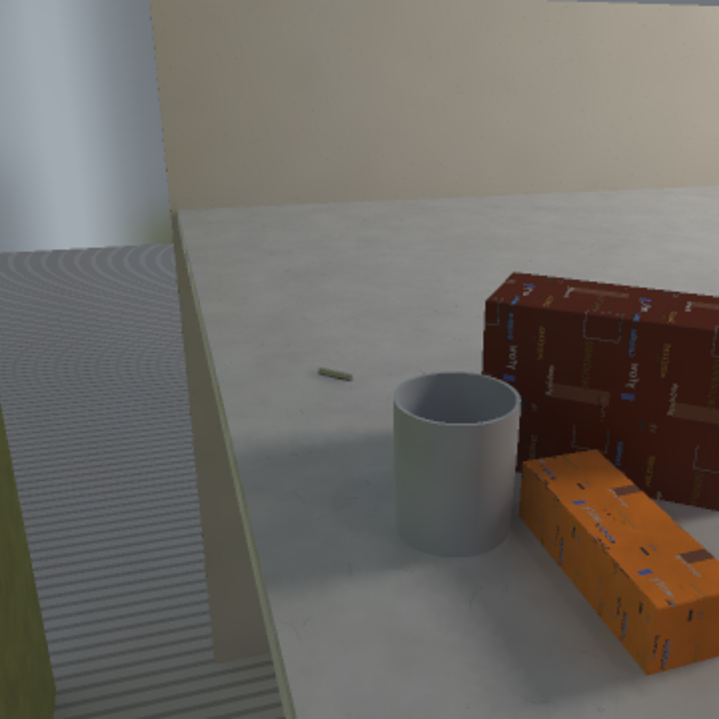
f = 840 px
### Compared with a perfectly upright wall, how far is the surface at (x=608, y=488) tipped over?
90°

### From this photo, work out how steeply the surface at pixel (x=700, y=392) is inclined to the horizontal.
90°

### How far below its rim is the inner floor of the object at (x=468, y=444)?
0.089 m

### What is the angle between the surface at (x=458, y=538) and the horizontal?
88°

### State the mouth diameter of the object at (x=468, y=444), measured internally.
0.072 m

